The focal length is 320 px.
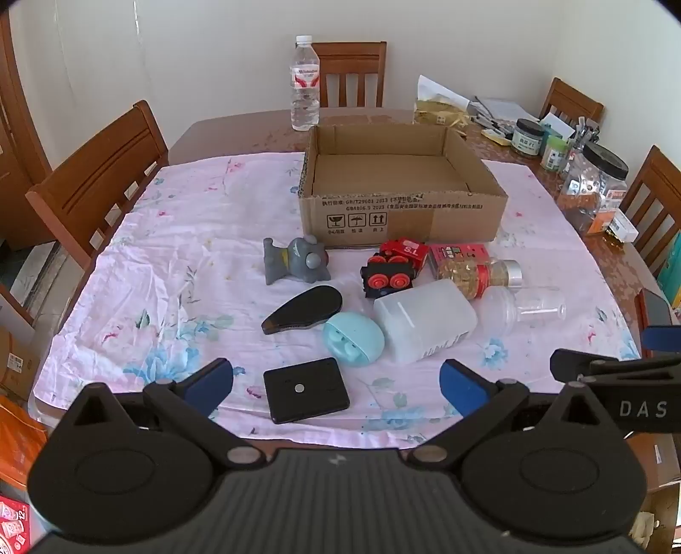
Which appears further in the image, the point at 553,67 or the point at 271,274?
the point at 553,67

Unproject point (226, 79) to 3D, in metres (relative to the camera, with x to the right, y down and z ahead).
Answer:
(-0.503, -0.939, 1.161)

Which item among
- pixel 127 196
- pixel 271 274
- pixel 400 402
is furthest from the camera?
pixel 127 196

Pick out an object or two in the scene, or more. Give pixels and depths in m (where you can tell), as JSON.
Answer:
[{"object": "teal case", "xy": [353, 339], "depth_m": 0.281}, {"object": "capsule bottle", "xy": [481, 275], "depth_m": 0.305}, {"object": "red toy train", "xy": [394, 266], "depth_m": 0.308}, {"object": "grey toy", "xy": [296, 260], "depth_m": 0.331}, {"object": "water bottle", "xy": [304, 85]}, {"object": "red packet", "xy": [458, 254]}]

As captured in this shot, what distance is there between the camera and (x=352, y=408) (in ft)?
0.849

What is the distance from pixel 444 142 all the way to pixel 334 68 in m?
0.924

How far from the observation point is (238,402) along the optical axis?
26.0 centimetres

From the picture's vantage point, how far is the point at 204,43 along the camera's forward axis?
1006 millimetres

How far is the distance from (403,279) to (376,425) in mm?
137

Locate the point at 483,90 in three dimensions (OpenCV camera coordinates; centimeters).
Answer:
(73.1, -97.2, 123.5)

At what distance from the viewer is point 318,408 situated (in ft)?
0.822

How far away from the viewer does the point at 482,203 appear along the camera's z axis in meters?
0.338

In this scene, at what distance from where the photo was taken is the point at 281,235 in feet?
1.330

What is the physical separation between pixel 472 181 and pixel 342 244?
0.756ft

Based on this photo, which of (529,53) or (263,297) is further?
(529,53)

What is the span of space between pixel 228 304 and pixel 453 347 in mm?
241

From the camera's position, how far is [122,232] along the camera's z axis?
16.36 inches

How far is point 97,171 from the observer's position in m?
0.468
